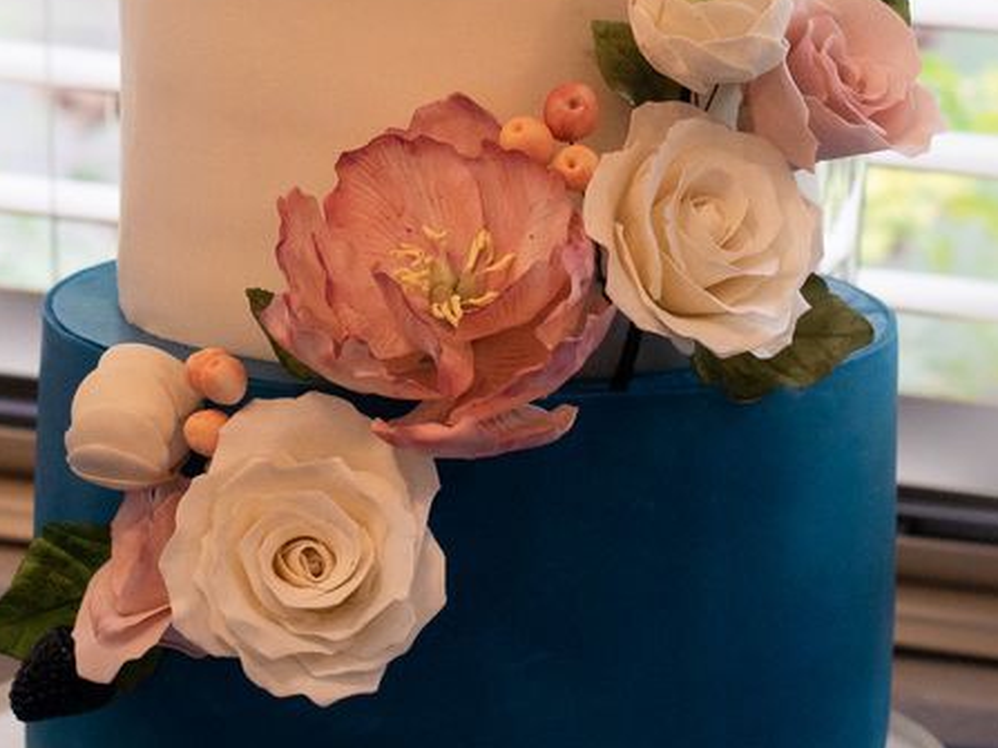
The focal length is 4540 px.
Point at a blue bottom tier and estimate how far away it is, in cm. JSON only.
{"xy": [550, 646], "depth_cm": 129.9}
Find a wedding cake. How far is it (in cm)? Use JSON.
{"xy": [458, 34], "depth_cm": 131.5}
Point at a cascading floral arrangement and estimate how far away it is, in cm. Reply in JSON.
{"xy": [467, 327], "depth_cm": 125.7}
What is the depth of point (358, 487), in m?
1.26
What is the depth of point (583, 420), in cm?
129.8
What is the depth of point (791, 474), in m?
1.32
